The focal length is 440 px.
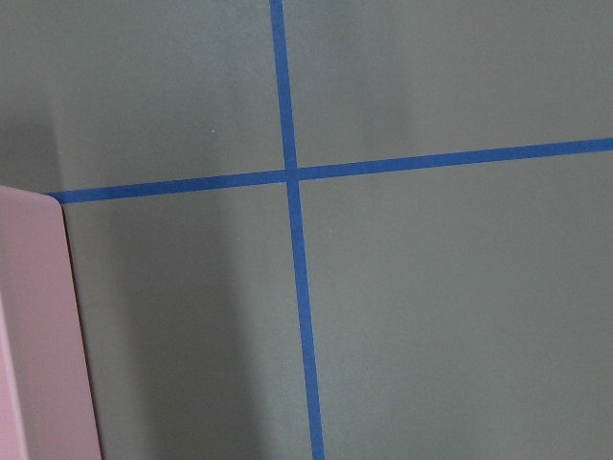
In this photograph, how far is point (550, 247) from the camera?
367 millimetres

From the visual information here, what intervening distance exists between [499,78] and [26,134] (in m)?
0.39

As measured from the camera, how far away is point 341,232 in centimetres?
36.4

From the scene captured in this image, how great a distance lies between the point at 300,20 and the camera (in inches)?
14.01

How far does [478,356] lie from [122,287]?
0.988 ft

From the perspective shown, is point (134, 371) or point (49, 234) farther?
point (134, 371)

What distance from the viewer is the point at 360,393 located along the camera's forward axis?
371 millimetres

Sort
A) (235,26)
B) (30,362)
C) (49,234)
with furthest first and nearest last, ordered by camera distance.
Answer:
(235,26), (49,234), (30,362)

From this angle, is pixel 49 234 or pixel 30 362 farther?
pixel 49 234

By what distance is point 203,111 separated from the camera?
14.10 inches

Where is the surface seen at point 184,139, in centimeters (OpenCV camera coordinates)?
(-10.0, -7.2, 35.9)

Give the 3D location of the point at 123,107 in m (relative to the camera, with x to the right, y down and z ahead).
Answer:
(-0.149, -0.098, 0.357)

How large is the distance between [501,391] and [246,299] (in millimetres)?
227

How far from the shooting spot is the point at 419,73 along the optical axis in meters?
0.36

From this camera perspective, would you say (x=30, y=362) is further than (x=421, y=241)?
No

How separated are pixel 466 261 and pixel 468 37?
0.595 ft

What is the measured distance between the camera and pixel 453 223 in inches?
14.37

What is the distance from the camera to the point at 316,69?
1.174ft

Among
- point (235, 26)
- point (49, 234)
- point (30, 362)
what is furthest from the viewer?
point (235, 26)

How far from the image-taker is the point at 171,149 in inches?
14.15

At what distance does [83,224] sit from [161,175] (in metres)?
0.07

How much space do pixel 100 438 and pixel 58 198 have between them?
20.2 centimetres

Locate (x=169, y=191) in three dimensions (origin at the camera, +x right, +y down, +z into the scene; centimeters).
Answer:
(-11.3, -3.1, 36.1)
